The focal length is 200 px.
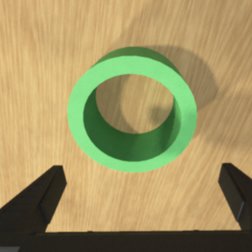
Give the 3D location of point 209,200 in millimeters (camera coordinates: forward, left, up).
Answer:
(256, -108, -95)

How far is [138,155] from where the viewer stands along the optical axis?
0.598ft

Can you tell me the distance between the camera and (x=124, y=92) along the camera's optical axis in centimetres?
19.7

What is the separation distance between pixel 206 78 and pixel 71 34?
12.6 centimetres

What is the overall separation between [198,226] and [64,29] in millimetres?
292

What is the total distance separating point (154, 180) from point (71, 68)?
15.7 centimetres

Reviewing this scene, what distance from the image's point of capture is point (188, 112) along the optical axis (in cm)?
15.0

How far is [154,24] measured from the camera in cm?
16.7

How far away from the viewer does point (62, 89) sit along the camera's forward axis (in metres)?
0.201

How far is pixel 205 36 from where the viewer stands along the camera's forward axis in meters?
0.168

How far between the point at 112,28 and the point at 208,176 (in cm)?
19.2

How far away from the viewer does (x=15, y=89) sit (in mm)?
205

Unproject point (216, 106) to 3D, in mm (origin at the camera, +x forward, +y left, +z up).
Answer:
(196, -90, 19)

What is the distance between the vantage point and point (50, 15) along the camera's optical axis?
17.1 cm

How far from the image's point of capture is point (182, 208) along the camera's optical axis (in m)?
0.267

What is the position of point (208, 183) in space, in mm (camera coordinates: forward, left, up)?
(243, -101, -71)
